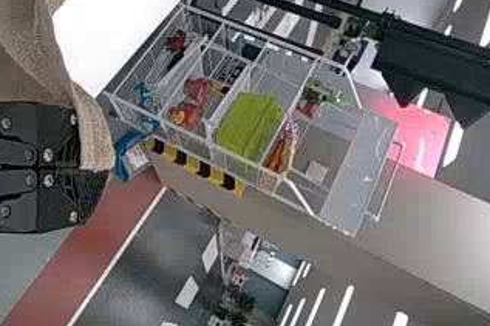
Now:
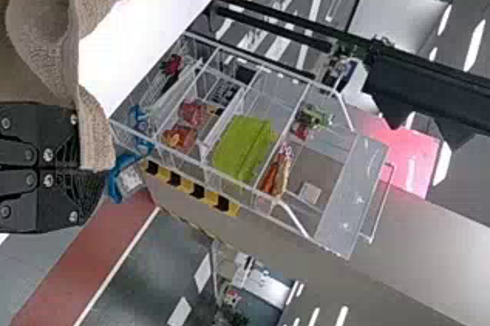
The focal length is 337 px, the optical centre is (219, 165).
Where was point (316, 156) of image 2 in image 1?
[323, 134]
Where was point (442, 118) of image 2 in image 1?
[453, 94]
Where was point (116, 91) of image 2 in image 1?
[115, 56]
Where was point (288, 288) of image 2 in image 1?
[294, 269]
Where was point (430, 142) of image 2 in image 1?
[441, 121]
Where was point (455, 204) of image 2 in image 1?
[464, 185]
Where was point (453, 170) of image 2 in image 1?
[464, 149]
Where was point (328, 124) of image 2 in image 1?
[336, 101]
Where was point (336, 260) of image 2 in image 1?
[342, 238]
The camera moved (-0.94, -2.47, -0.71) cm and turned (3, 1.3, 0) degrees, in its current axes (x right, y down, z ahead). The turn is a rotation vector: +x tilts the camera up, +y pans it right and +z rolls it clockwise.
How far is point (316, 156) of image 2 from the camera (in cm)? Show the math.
Match in image 1: (323, 134)
Lens distortion: small
With the camera's turn undone = (323, 134) rotated by (-3, -1.3, 0) degrees = (314, 152)
Disparity in y = 152 - 156 = -4 px, too small to triangulate
Estimated depth: about 238.3 cm
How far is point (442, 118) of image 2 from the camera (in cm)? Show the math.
Match in image 1: (453, 94)
Lens distortion: small
With the camera's turn undone = (453, 94) rotated by (-3, -1.3, 0) degrees = (440, 113)
Disparity in y = 113 - 118 = -5 px, too small to triangulate
Estimated depth: about 179.4 cm
